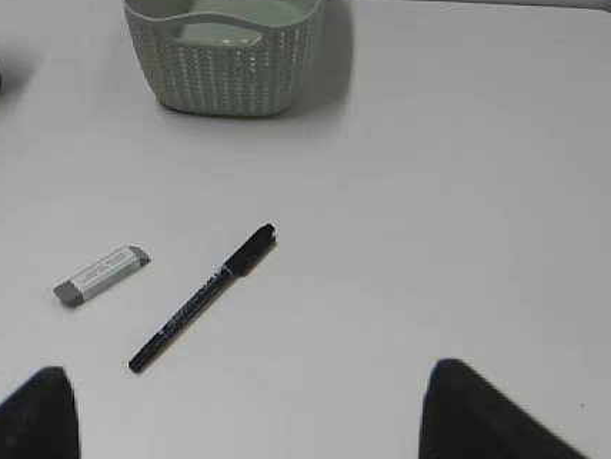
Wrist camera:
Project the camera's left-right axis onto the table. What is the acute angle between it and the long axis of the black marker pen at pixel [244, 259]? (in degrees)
46

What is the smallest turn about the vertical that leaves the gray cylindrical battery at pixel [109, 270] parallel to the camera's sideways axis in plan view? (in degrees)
43

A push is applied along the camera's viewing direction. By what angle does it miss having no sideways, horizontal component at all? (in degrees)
42

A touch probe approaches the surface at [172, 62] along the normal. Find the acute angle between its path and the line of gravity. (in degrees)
83

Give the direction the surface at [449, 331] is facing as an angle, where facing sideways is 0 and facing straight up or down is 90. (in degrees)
90

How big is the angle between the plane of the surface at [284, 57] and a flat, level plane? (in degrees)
82

